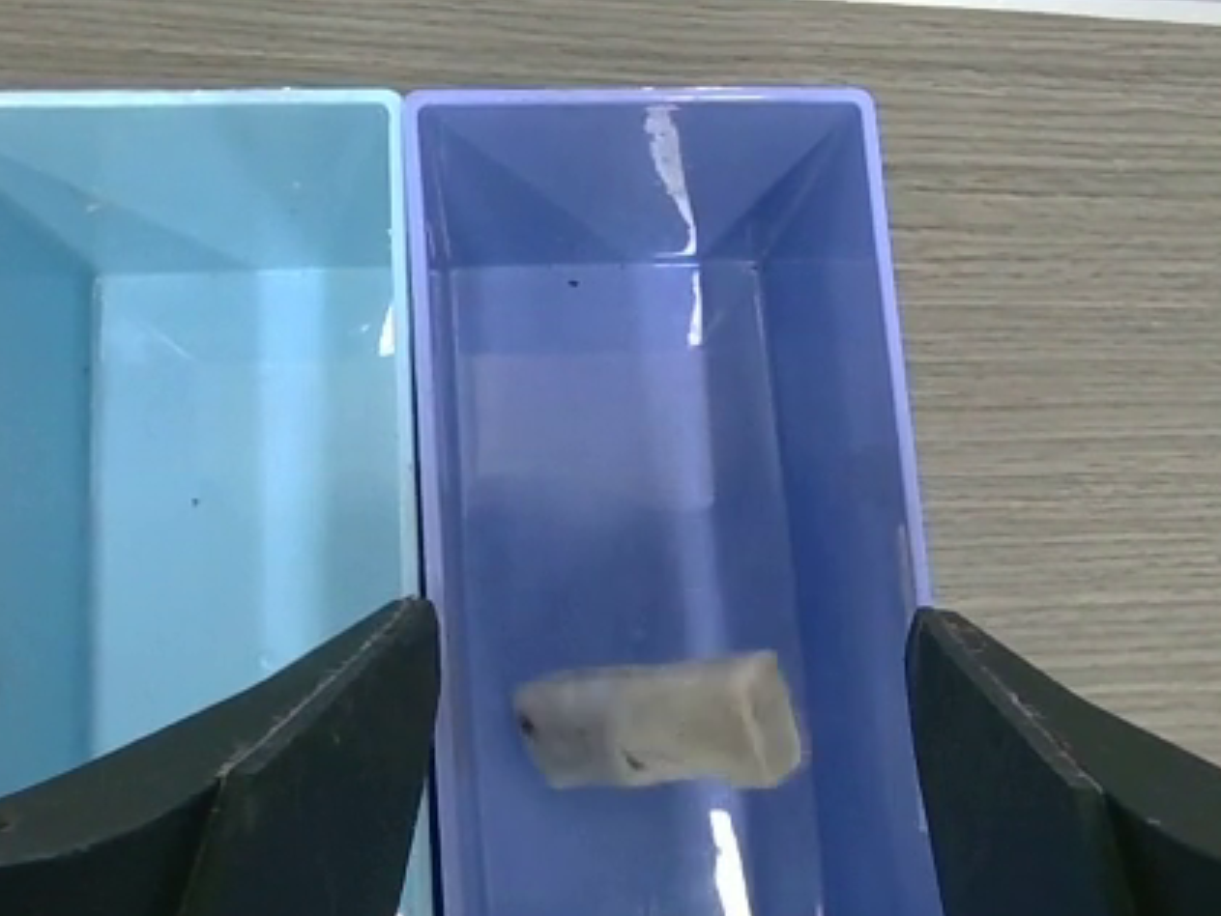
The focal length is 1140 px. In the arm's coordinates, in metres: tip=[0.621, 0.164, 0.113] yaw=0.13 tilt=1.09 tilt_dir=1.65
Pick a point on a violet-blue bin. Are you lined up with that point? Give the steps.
Violet-blue bin: pixel (627, 207)
Where the gripper would land if lowered straight down: (636, 666)
Offset right in the image ≈ -0.004 m
Offset up in the image ≈ 0.085 m
Image right, in the arm's axes = (cos(yaw), sin(yaw)) = (cos(0.13), sin(0.13)) = (0.992, 0.130)
Image up, in the arm's axes = (-sin(yaw), cos(yaw)) = (-0.130, 0.992)
Move = offset right * image right + offset up * image up = -0.004 * (0.992, 0.130) + 0.085 * (-0.130, 0.992) = (-0.015, 0.084) m
New position = tip + move = (0.621, 0.164) + (-0.015, 0.084) = (0.606, 0.248) m
Length of the move = sqrt((-0.015)^2 + 0.084^2) = 0.085 m
Lined up (within 0.02 m)? 0.085 >= 0.02, so no
